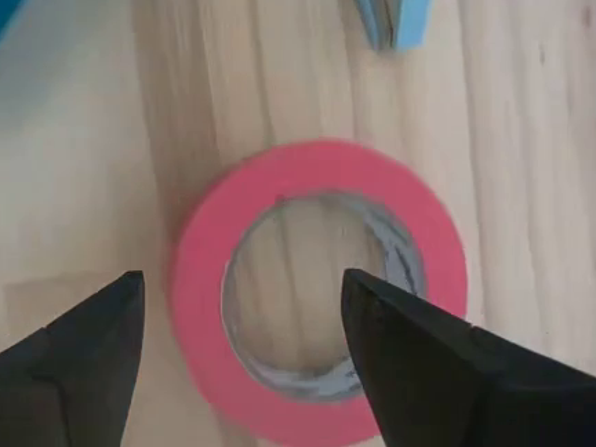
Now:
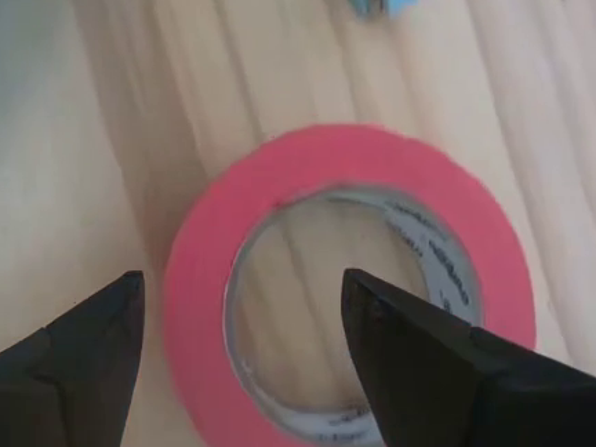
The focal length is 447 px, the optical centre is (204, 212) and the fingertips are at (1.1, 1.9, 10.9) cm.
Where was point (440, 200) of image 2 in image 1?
[409, 215]
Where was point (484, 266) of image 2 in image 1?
[434, 272]
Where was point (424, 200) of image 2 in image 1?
[398, 215]
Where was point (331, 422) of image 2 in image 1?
[296, 378]
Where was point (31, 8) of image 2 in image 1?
out of view
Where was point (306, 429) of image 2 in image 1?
[278, 382]
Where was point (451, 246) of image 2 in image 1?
[411, 253]
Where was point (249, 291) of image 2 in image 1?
[242, 270]
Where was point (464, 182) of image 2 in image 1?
[430, 204]
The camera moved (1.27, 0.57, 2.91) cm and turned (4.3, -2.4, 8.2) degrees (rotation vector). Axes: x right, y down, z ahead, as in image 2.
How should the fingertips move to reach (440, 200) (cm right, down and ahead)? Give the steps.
Same point in image 1: (409, 215)
Lens distortion: small
Corrected for the turn = (409, 215) rotated by (-4.3, 2.4, -8.2) degrees = (433, 218)
Parallax in y = 218 - 200 = 18 px
Pixels from centre = 218 - 212 = 6 px
Depth = (focal length * move down - pixels from centre * move ahead) / parallax = (447 * 0.57 - 6 * 2.91) / 18 = (254.79 - 17.46) / 18 = 237.33 / 18 = 13.2 cm
Right of the camera = (x - centre x) * depth / focal length = (440 - 204) * 13.2 / 447 = 7.0 cm
Down from the camera = (y - centre y) * depth / focal length = (200 - 212) * 13.2 / 447 = -0.4 cm
From the fingertips = (right, down, depth) - fingertips = (7.0, -0.4, 13.2) - (1.1, 1.9, 10.9) = (5.9, -2.3, 2.3) cm
Between the fingers? no
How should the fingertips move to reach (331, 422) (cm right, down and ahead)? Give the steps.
Same point in image 1: (296, 378)
Lens distortion: small
Corrected for the turn = (296, 378) rotated by (-4.3, 2.4, -8.2) degrees = (345, 402)
Parallax in y = 402 - 422 = -20 px
Pixels from centre = 402 - 212 = 190 px
Depth = (focal length * move down - pixels from centre * move ahead) / parallax = (447 * 0.57 - 190 * 2.91) / (-20) = (254.79 - 552.9) / (-20) = -298.11 / (-20) = 14.9 cm
Right of the camera = (x - centre x) * depth / focal length = (331 - 204) * 14.9 / 447 = 4.2 cm
Down from the camera = (y - centre y) * depth / focal length = (422 - 212) * 14.9 / 447 = 7.0 cm
From the fingertips = (right, down, depth) - fingertips = (4.2, 7.0, 14.9) - (1.1, 1.9, 10.9) = (3.1, 5.1, 4.0) cm
Between the fingers? no
